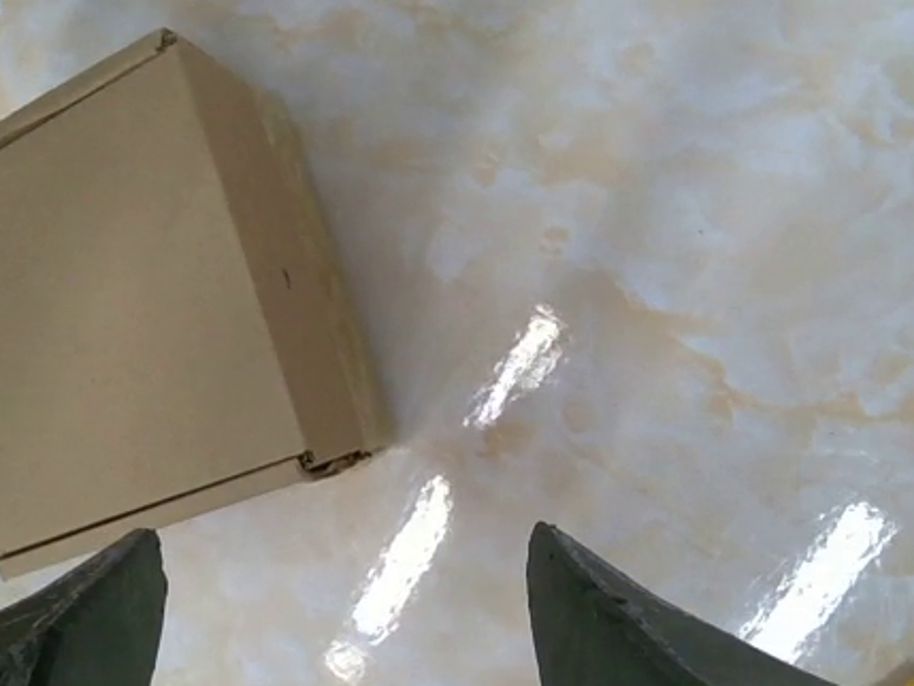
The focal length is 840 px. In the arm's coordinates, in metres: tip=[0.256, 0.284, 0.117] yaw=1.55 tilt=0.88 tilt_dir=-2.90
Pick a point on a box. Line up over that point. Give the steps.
Box: pixel (120, 260)
Going straight down, the gripper lands at: (459, 491)
Error right in the image ≈ -0.071 m
Error up in the image ≈ 0.060 m
Image right, in the arm's axes = (cos(yaw), sin(yaw)) = (cos(1.55), sin(1.55)) = (0.021, 1.000)
Image up, in the arm's axes = (-sin(yaw), cos(yaw)) = (-1.000, 0.021)
Move = error right × image right + error up × image up = -0.071 × (0.021, 1.000) + 0.060 × (-1.000, 0.021) = (-0.061, -0.070) m
Target = tip + move = (0.256, 0.284) + (-0.061, -0.070) = (0.195, 0.214) m
Length of the move = √((-0.061)² + (-0.070)²) = 0.093 m
Lined up to begin with (within 0.02 m)? 0.093 ≥ 0.02, so no
